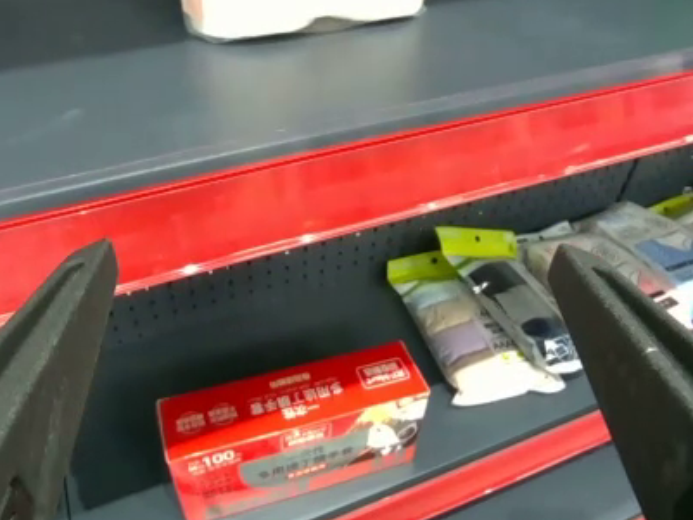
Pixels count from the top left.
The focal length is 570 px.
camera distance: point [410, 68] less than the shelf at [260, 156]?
No.
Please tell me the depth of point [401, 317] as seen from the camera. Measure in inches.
30.4 inches.
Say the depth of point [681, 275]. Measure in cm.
77.3 centimetres.
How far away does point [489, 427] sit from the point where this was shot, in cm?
64.6 centimetres.
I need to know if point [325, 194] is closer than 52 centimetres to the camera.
Yes.
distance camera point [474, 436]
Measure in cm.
63.7 centimetres.
